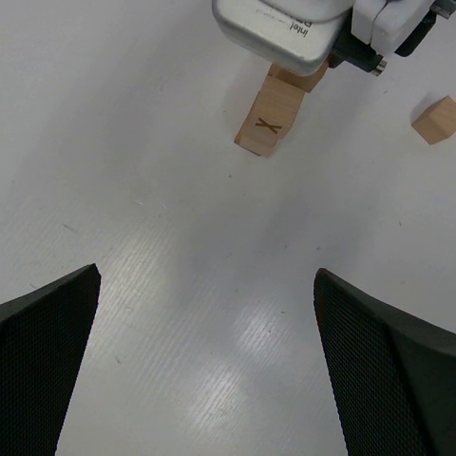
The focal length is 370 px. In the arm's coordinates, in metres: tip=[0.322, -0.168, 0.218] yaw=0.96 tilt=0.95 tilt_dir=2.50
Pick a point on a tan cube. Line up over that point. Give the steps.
Tan cube: pixel (445, 116)
Where the gripper would land: (203, 264)
Offset right in the picture ≈ 0.228 m
Offset up in the picture ≈ 0.145 m
Picture right, in the arm's axes = (cos(yaw), sin(yaw)) = (cos(0.96), sin(0.96)) = (0.574, 0.819)
Picture up, in the arm's axes = (-sin(yaw), cos(yaw)) = (-0.819, 0.574)
Move = offset right · picture right + offset up · picture up = 0.228 · (0.574, 0.819) + 0.145 · (-0.819, 0.574) = (0.012, 0.270) m
New position = tip + move = (0.322, -0.168) + (0.012, 0.270) = (0.334, 0.102) m
Length of the move = √(0.012² + 0.270²) = 0.270 m
Already lined up (within 0.02 m)? 0.270 ≥ 0.02, so no
